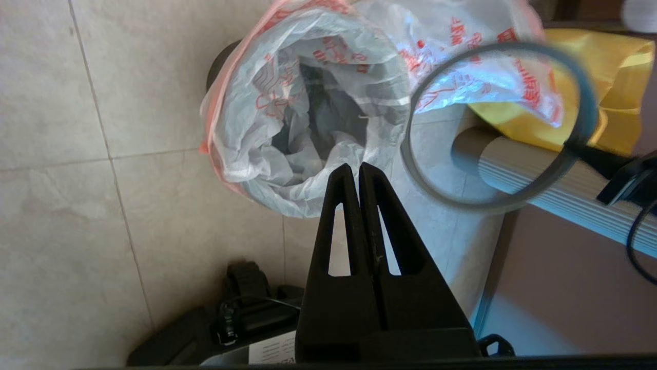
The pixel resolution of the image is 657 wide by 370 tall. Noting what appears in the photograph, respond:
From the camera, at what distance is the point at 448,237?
43.59 inches

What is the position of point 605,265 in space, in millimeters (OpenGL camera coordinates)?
(801, -219, -943)

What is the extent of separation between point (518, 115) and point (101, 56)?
0.835m

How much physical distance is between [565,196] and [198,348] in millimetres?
773

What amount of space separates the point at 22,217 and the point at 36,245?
0.056 meters

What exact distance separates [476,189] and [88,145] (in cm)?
103.7

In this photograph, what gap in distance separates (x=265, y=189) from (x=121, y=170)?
0.321 meters

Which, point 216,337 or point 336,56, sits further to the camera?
point 216,337

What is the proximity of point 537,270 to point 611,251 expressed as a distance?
0.240 m

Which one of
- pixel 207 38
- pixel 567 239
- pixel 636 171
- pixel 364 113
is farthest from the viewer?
pixel 567 239

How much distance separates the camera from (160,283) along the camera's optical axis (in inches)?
27.11

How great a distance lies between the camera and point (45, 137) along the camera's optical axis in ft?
1.694

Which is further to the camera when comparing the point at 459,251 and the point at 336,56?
the point at 459,251

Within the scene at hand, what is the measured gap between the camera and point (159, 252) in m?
0.664

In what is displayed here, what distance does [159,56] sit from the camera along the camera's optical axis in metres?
0.544

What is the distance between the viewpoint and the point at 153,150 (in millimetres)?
590

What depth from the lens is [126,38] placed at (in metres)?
0.518

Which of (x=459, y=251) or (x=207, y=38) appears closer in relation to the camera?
(x=207, y=38)

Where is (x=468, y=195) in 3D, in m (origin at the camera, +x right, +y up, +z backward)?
(0.462, -0.021, -1.083)

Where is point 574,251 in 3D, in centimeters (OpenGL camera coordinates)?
(76.1, -19.1, -101.1)

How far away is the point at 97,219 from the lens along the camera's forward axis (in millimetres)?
592

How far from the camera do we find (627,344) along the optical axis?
0.935 metres

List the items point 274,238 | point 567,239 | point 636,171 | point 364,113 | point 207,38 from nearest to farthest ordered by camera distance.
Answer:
point 636,171 < point 364,113 < point 207,38 < point 274,238 < point 567,239
